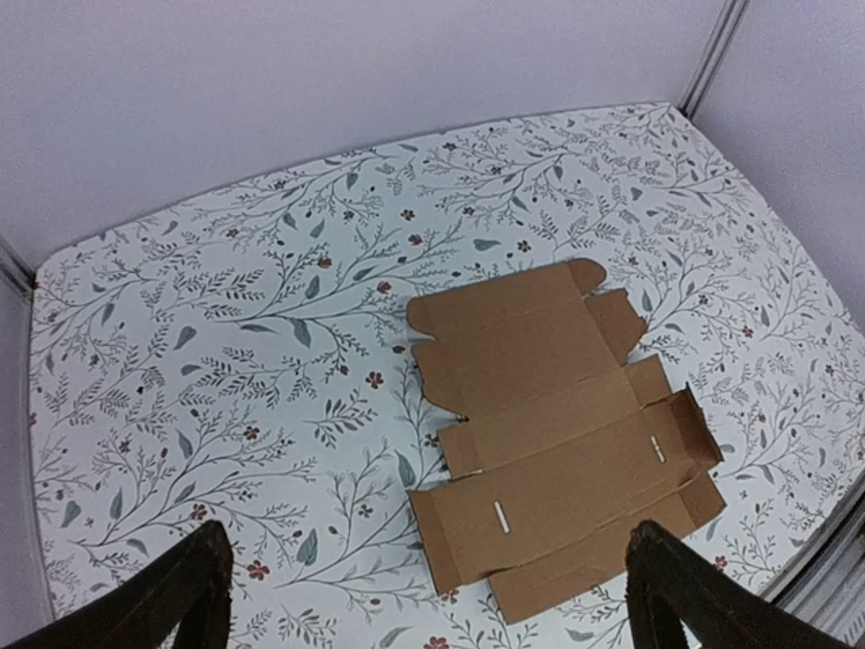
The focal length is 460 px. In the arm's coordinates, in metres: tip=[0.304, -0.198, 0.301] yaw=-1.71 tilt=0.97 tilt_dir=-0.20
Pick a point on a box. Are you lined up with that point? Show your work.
Box: at (577, 446)
Spot straight below the gripper: (402, 561)
Offset right in the image ≈ 0.165 m
Offset up in the image ≈ 0.101 m
Image right, in the arm's axes = (cos(yaw), sin(yaw)) = (cos(-1.71), sin(-1.71)) = (-0.139, -0.990)
Image up, in the arm's axes = (-sin(yaw), cos(yaw)) = (0.990, -0.139)
Move = offset right × image right + offset up × image up = 0.165 × (-0.139, -0.990) + 0.101 × (0.990, -0.139) = (0.077, -0.177) m
Goal = tip + move = (0.304, -0.198) + (0.077, -0.177) = (0.381, -0.375) m
Distance to move = √(0.077² + (-0.177)²) = 0.193 m
Lined up (within 0.02 m)? 0.193 ≥ 0.02, so no
